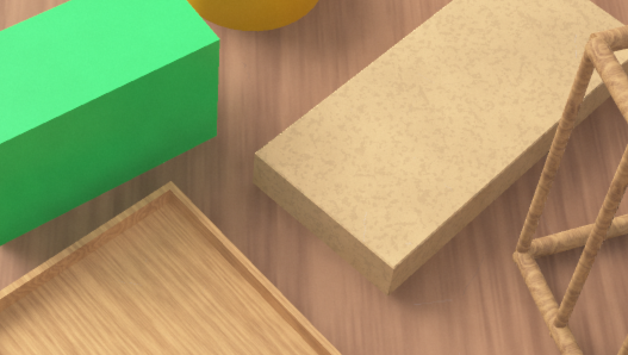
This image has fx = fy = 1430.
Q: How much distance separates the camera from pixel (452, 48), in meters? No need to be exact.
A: 0.81
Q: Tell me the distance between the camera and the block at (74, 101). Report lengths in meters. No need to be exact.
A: 0.70
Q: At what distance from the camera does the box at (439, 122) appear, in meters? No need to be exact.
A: 0.78
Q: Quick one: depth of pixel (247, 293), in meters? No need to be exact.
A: 0.74
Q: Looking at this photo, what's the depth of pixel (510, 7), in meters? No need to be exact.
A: 0.84
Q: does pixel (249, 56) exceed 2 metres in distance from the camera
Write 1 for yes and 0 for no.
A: 0
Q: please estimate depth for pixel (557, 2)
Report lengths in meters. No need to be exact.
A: 0.84
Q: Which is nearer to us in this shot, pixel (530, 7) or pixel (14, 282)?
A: pixel (14, 282)
